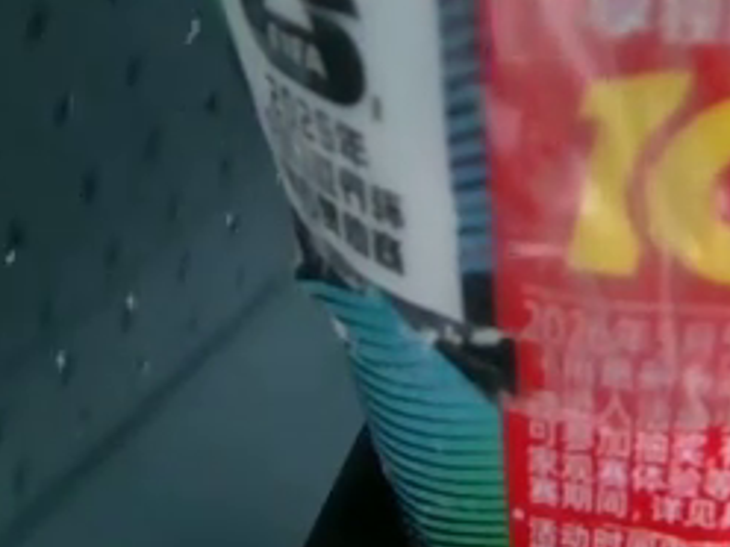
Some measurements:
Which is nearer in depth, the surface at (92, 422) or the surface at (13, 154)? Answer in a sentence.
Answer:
Weighing the surface at (92, 422) against the surface at (13, 154) for camera distance, the nearer is the surface at (13, 154).
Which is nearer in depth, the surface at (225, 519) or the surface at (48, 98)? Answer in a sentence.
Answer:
Weighing the surface at (225, 519) against the surface at (48, 98) for camera distance, the nearer is the surface at (48, 98).
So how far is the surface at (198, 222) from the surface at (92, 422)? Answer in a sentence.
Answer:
The segment joining the surface at (198, 222) and the surface at (92, 422) has a length of 7.0 cm.
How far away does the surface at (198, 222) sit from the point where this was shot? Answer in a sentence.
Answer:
The surface at (198, 222) sits 32.6 cm from the camera.
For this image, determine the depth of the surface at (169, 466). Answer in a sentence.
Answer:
Looking through the camera, the surface at (169, 466) is about 32.3 cm away.
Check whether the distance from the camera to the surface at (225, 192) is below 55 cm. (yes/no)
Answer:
yes
